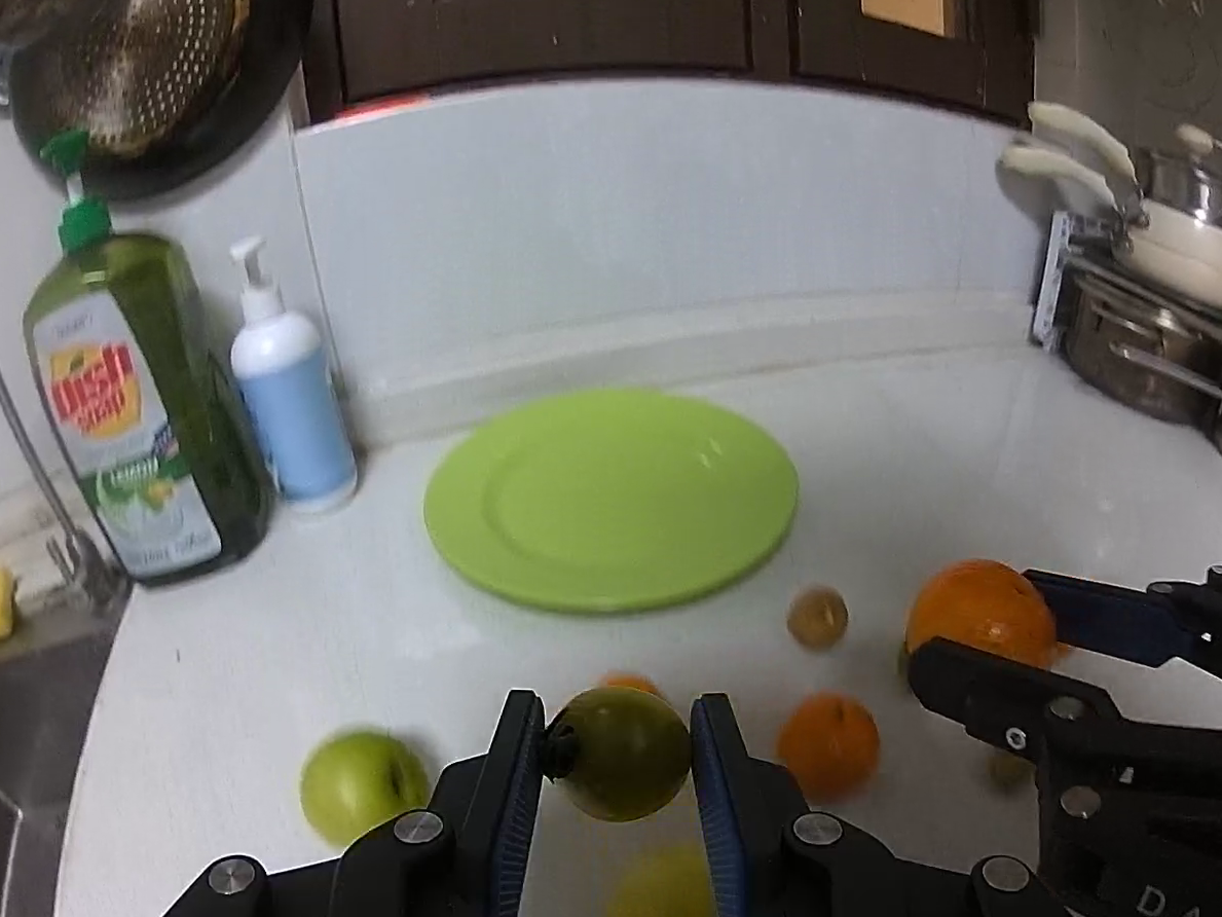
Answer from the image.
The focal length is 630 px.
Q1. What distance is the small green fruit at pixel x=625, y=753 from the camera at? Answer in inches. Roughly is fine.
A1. 4 in

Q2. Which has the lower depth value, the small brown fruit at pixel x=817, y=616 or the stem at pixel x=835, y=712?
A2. the stem

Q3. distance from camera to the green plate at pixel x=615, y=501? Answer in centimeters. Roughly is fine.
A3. 38 cm

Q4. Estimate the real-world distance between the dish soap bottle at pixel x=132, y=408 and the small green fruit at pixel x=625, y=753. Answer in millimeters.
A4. 335 mm

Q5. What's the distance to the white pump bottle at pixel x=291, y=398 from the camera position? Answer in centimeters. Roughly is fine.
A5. 34 cm

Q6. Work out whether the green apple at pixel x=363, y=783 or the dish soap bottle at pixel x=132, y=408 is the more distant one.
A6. the dish soap bottle

